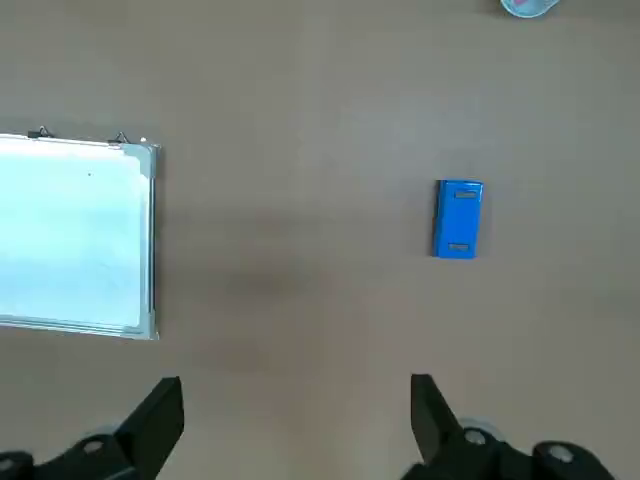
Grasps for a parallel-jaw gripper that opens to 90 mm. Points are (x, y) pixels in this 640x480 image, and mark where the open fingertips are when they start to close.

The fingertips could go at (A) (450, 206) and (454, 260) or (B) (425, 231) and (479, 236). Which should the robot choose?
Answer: B

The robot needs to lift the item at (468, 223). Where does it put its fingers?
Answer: [[427, 217], [480, 220]]

